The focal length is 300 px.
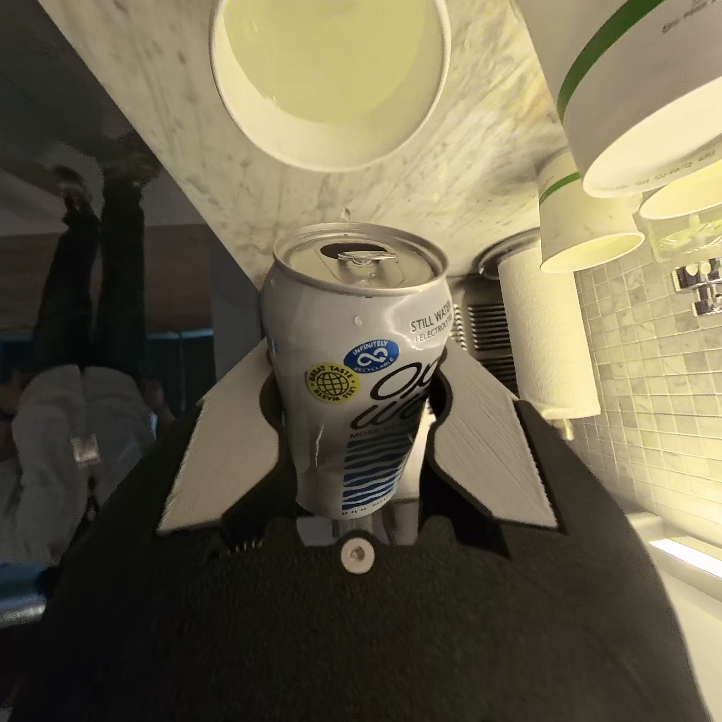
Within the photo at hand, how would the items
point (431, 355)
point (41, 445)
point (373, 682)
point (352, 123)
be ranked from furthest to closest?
point (41, 445) → point (352, 123) → point (431, 355) → point (373, 682)

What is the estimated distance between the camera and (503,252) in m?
0.520

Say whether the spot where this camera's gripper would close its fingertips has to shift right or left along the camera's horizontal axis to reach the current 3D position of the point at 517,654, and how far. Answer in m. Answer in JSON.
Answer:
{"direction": "right", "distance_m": 0.021}

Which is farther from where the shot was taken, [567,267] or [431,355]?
[567,267]

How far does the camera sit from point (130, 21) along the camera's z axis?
17.8cm

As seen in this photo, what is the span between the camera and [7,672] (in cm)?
167.5

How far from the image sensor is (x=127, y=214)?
129.5 cm

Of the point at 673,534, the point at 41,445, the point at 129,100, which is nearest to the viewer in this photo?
the point at 129,100

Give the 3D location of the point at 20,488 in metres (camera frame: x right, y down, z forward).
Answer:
(-0.938, 0.351, 0.835)

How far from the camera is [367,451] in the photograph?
4.26 inches

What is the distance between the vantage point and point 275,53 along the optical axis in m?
0.135

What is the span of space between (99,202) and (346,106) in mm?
1778

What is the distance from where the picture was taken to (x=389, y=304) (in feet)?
0.256

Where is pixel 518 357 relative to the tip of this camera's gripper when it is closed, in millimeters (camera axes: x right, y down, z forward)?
(276, 8, 378)

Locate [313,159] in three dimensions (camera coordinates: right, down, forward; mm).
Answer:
(-25, -106, 159)

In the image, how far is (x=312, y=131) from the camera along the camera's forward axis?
0.510 ft

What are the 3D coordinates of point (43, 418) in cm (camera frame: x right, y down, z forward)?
(-92.8, 16.8, 88.5)

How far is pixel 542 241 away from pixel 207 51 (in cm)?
34.0

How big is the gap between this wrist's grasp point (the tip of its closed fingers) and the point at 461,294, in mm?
547

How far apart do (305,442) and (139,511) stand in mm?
51

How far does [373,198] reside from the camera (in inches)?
14.28

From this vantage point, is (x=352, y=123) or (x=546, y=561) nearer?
(x=546, y=561)

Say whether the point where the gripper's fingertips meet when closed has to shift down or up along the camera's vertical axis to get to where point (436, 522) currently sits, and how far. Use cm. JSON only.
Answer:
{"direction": "down", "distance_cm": 4.6}

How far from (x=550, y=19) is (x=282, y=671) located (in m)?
0.221

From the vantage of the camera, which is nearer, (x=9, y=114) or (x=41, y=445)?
(x=41, y=445)

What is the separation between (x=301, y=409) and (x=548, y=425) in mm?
71

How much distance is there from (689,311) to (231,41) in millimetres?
571
